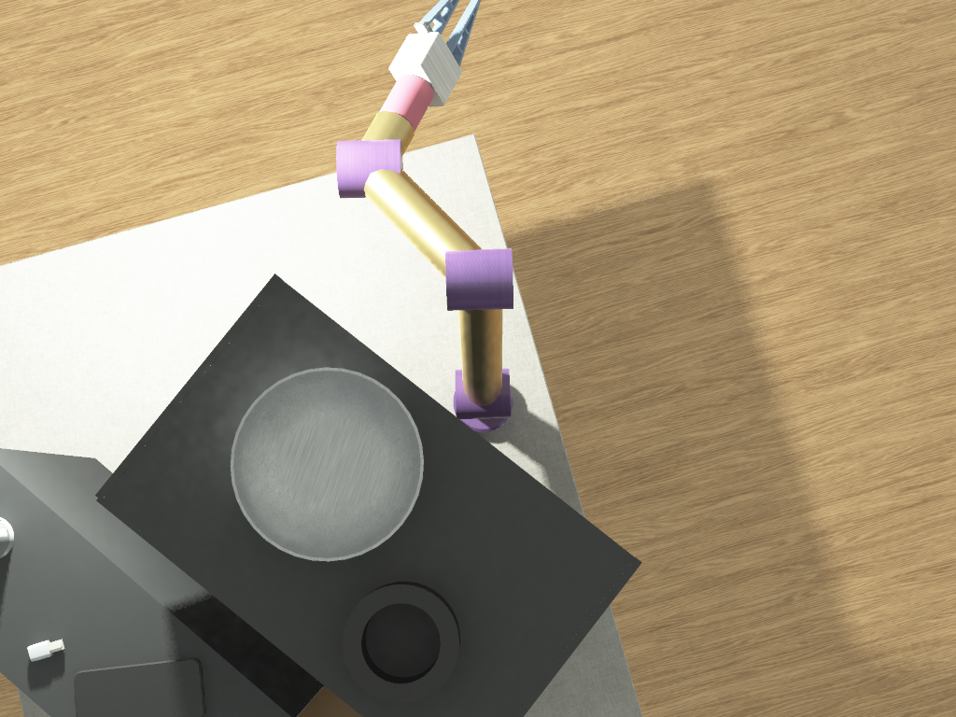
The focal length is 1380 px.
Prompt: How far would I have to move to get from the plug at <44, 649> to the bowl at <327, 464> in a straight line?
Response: about 45 cm

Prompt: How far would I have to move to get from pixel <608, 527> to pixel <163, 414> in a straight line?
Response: about 160 cm

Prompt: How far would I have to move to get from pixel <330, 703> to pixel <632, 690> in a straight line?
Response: about 45 cm

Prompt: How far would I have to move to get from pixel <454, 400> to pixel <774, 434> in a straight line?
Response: about 104 cm

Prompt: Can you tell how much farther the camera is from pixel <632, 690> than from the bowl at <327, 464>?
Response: about 68 cm

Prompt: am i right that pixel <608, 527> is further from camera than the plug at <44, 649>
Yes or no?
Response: yes

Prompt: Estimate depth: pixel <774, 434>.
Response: about 288 cm

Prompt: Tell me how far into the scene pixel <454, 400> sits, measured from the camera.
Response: about 207 cm

